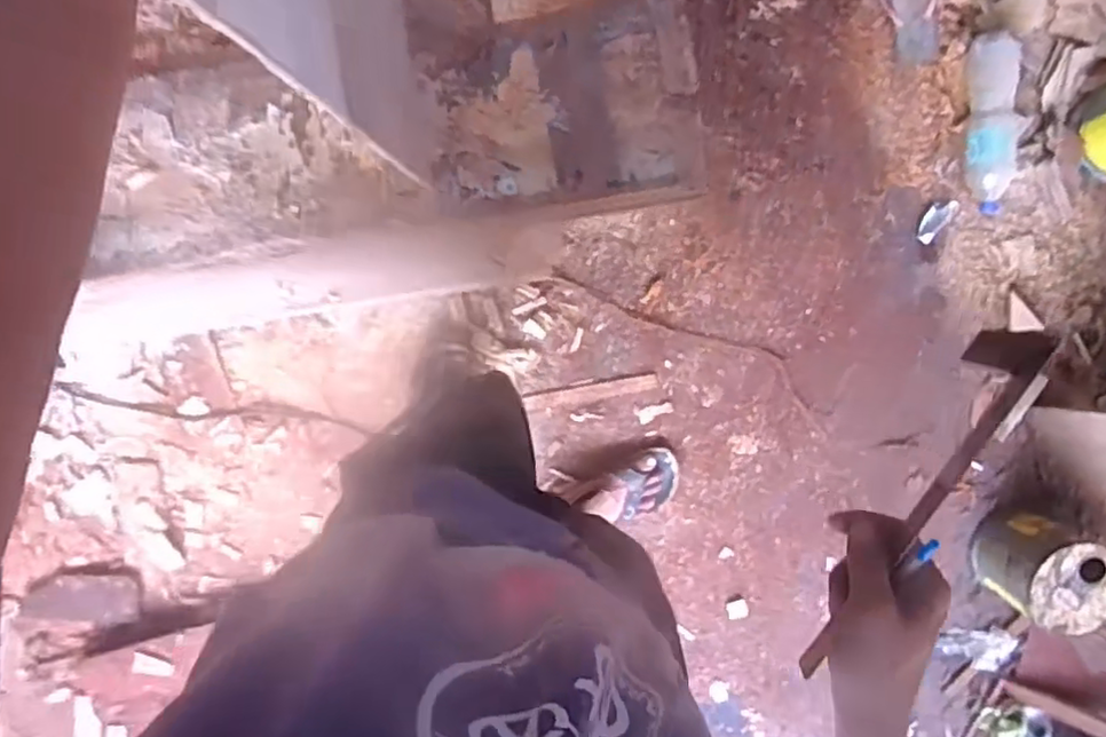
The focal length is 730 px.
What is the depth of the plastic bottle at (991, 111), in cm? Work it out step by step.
Endpoints: (996, 32), (992, 213)
Physical size ≈ 30.6 cm
Size in the image = √((996 - 992)² + (213 - 32)²) = 181 px
Depth = focal length × physical size / size in the image = 730 × 30.6 / 181 = 123.4 cm
